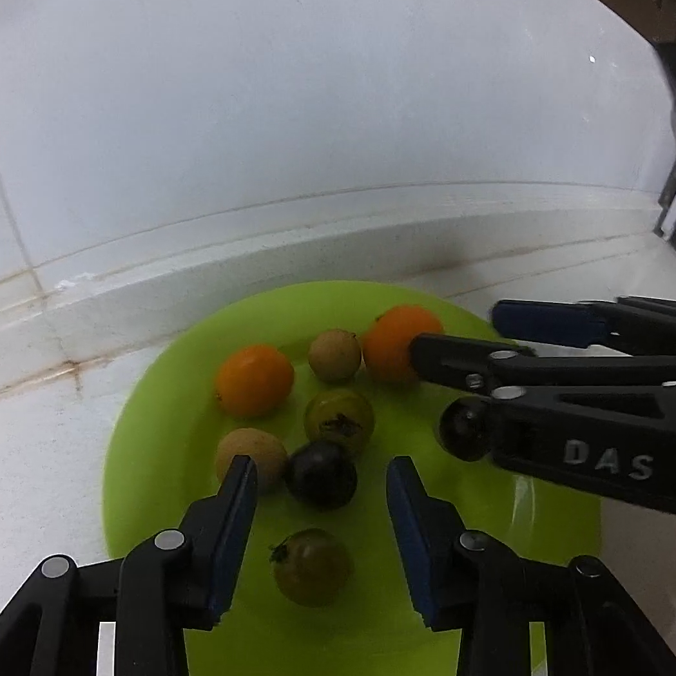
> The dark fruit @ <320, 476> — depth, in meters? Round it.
0.14 m.
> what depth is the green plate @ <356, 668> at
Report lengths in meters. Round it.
0.11 m.
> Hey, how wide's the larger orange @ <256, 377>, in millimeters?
36 mm.
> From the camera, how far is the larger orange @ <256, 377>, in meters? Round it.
0.17 m.
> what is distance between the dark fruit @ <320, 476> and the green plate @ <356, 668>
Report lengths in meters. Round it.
0.07 m.
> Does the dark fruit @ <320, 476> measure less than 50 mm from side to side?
Yes.
